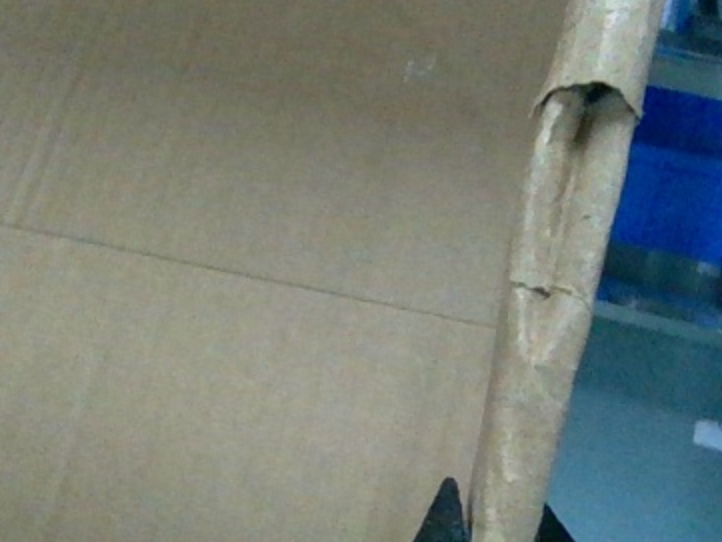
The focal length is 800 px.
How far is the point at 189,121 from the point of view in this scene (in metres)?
0.306

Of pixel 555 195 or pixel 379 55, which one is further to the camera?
pixel 379 55

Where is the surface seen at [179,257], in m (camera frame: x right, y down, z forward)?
(-0.063, -0.004, 0.286)

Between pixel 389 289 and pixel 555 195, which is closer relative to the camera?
pixel 555 195

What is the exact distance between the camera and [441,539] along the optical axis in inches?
3.06

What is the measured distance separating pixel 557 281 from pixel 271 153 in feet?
0.753

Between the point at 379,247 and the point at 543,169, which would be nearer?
the point at 543,169

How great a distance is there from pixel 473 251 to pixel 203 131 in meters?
0.110

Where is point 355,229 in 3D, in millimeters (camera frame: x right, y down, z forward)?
(-2, -14, 282)

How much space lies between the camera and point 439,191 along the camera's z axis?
11.08 inches

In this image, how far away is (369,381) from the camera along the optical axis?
260 millimetres

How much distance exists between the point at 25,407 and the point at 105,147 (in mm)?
99

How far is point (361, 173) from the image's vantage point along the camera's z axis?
289mm

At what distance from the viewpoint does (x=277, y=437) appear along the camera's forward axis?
25.6 cm

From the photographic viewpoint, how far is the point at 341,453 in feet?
0.824

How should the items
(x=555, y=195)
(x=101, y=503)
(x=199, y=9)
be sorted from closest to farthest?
(x=555, y=195) → (x=101, y=503) → (x=199, y=9)

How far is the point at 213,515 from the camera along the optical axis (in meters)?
0.248

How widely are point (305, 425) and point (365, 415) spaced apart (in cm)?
1.9

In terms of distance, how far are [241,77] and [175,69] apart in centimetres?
2.6

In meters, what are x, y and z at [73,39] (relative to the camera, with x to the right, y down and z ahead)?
(-0.112, -0.090, 0.327)

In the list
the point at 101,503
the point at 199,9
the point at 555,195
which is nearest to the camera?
the point at 555,195

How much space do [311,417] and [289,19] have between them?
0.509 feet

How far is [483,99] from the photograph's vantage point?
0.291m
